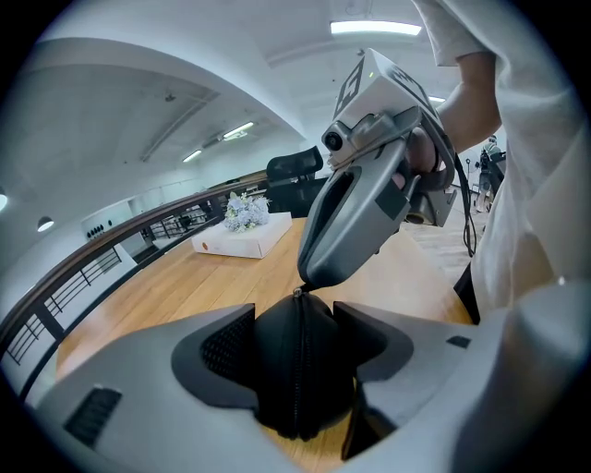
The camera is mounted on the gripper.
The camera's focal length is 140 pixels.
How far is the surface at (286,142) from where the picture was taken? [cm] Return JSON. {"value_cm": 403.6}
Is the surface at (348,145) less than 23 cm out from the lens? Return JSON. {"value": true}
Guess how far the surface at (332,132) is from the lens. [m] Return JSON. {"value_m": 0.102}
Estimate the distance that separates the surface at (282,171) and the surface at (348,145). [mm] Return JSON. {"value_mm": 760}
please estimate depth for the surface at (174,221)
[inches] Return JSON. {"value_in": 142.8}
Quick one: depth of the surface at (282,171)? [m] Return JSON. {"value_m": 0.783}
